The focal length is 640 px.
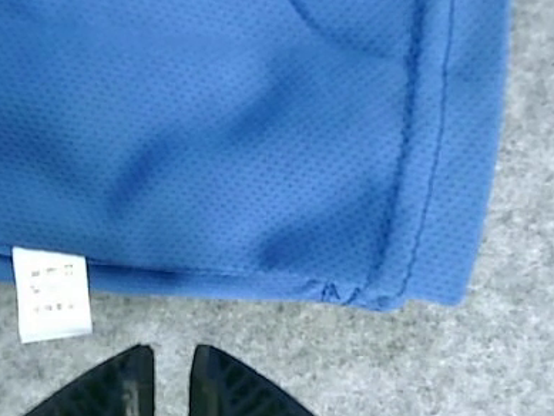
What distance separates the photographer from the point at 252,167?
131 mm

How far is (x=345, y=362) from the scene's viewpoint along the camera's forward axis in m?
0.151

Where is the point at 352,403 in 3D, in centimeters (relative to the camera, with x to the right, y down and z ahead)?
(1.8, 4.6, 15.3)

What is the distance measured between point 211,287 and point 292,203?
0.082 ft

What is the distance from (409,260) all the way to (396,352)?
1.23 inches

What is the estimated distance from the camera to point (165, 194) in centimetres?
13.0

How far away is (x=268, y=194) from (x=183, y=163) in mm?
18

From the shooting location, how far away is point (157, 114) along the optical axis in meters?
0.129

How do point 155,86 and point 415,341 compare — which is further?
point 415,341

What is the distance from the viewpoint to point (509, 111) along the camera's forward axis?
0.479 feet

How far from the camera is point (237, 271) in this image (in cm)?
13.3

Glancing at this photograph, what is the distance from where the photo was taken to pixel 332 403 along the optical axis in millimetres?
153

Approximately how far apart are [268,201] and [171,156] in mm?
22

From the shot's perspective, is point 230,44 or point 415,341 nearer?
point 230,44

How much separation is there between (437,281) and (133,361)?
0.204ft

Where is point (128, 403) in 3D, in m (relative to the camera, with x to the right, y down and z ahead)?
(-0.025, 0.034, 0.108)

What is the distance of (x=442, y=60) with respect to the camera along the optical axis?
0.134m

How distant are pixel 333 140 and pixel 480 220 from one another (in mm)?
33

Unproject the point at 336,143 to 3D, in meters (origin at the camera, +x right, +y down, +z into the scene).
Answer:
(0.012, -0.013, 0.132)

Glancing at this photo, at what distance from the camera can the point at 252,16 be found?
13.3 cm
